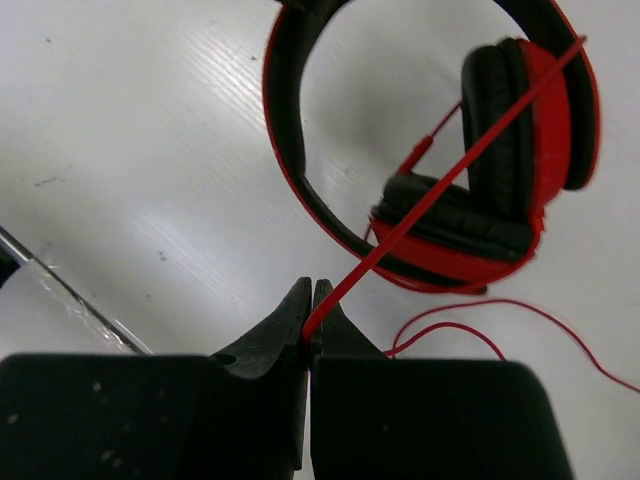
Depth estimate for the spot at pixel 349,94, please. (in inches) around 13.3 in
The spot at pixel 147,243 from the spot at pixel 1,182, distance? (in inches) around 5.9 in
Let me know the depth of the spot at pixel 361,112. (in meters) around 0.340 m
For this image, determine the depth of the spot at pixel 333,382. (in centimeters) around 3.2 cm
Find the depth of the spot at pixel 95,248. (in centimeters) around 36.3 cm
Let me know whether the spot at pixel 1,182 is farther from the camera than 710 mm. no
